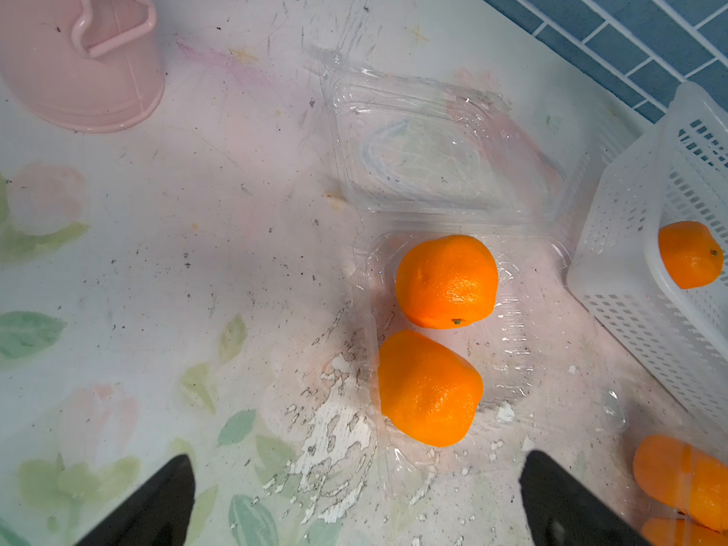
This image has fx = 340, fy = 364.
> Want to know: the lid or the container at (54, 7), nearer the gripper tips? Answer in a sentence.
Closer one's the container.
